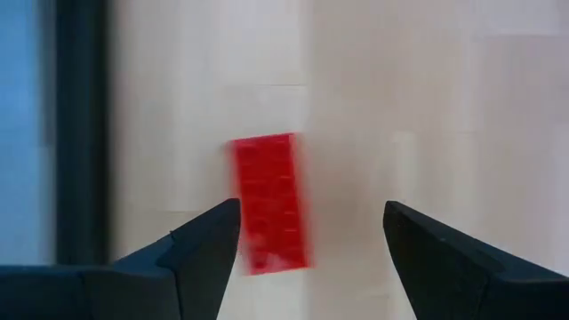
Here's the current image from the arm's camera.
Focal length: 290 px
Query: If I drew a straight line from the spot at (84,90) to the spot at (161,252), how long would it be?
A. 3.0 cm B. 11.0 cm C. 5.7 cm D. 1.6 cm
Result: B
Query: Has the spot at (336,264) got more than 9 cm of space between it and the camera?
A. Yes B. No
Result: A
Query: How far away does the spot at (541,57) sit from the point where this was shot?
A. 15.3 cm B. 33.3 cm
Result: A
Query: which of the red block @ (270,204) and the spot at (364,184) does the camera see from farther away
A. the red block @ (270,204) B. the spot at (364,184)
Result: B
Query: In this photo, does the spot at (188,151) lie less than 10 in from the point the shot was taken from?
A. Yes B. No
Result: A
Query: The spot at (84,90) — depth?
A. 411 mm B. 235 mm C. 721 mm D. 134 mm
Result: D
